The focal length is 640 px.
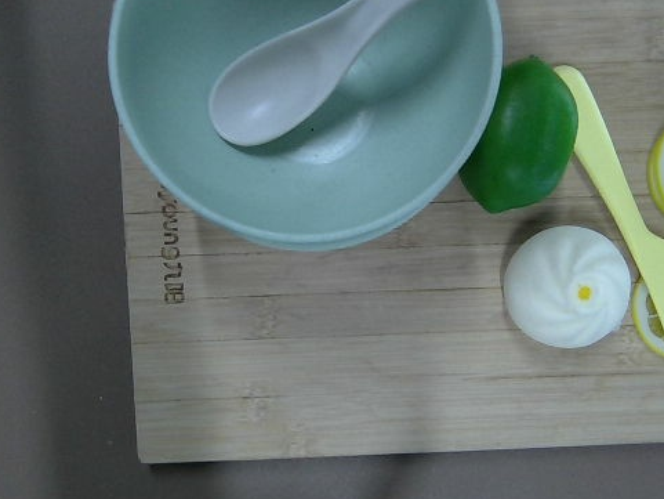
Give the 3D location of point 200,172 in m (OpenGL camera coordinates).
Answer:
(-0.050, 0.029, -0.246)

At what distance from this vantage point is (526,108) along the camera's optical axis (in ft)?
0.915

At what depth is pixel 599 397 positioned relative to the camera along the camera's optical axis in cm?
32.7

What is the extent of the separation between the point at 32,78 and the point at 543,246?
0.903 feet

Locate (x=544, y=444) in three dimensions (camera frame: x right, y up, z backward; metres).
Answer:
(0.111, -0.101, -0.328)

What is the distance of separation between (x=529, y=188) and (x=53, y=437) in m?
0.276

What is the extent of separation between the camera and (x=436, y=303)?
0.326m

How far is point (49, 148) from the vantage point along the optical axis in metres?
0.340

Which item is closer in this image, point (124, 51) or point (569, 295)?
point (124, 51)

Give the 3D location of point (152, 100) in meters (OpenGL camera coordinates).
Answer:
(-0.066, 0.055, -0.238)

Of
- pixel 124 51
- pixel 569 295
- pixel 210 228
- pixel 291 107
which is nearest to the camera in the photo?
pixel 124 51

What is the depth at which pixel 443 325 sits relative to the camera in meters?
0.326

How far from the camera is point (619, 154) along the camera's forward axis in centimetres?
32.5

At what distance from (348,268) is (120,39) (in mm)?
154

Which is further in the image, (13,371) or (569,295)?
(13,371)

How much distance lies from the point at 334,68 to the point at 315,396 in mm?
165

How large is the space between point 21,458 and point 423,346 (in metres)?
0.224

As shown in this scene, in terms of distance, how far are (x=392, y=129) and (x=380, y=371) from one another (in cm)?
12.7

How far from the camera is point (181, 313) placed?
32.7 cm

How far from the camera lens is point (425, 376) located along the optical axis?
0.327 m

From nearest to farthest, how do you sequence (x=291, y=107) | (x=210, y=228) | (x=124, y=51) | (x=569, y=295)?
(x=124, y=51) < (x=291, y=107) < (x=569, y=295) < (x=210, y=228)

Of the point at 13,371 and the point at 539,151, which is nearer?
the point at 539,151

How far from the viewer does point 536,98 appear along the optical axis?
0.918 ft
